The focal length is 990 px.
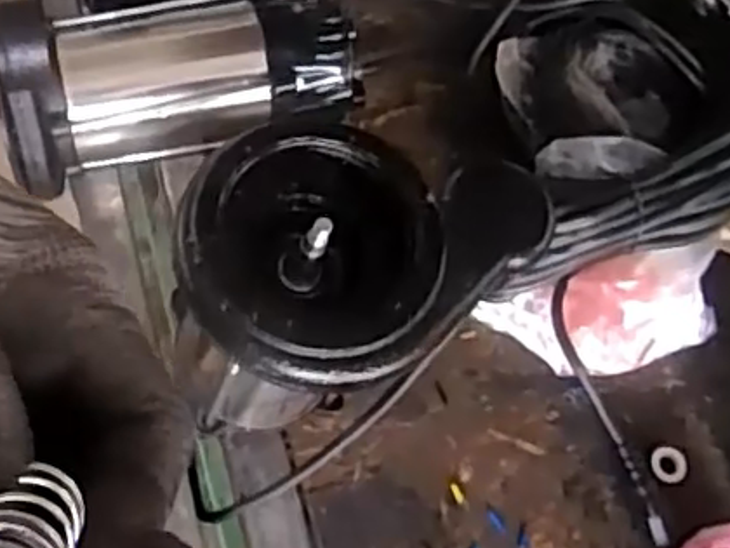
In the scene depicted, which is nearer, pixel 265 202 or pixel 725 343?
pixel 265 202

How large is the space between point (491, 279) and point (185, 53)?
0.958ft

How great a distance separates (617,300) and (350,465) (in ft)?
0.635

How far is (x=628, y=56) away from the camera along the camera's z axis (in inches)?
28.47

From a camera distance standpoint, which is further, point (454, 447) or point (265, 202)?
point (454, 447)

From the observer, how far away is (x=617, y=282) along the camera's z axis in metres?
0.618

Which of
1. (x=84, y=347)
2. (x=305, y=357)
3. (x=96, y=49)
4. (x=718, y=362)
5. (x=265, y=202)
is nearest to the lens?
(x=84, y=347)

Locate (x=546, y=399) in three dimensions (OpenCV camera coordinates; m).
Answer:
(0.117, 0.082, 0.669)

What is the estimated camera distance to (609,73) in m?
0.716

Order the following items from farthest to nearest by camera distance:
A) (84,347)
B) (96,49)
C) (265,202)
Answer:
(96,49) > (265,202) > (84,347)

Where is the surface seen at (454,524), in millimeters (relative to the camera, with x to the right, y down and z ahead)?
(54, 156, 631)

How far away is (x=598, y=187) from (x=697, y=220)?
6.4 centimetres

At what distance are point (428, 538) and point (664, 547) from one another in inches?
5.66

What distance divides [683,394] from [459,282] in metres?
0.316

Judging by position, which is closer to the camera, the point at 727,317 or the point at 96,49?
the point at 96,49

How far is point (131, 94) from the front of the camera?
2.071ft

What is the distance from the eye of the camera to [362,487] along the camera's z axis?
633mm

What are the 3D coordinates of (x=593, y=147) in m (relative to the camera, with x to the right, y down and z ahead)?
(0.144, -0.082, 0.651)

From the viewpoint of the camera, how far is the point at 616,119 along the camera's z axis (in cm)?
68.7

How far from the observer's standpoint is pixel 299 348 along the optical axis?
40.4cm

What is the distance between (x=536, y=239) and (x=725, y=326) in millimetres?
315

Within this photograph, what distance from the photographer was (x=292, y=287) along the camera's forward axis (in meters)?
0.464

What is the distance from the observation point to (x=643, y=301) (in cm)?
61.3
